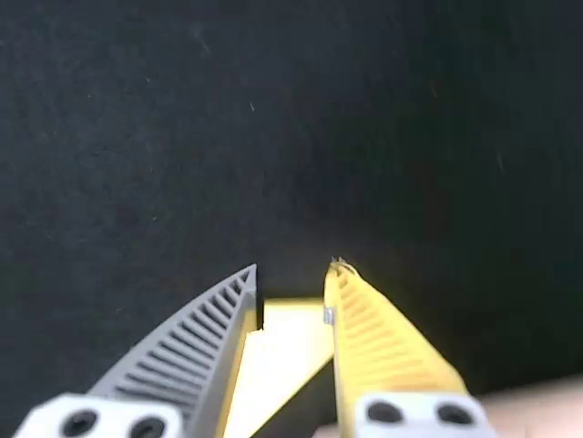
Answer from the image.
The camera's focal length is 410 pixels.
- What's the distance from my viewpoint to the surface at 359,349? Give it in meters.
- Around 0.094 m
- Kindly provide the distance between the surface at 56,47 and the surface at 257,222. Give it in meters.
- Around 0.101 m
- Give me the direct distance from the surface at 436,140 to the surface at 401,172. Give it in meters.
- Around 0.016 m
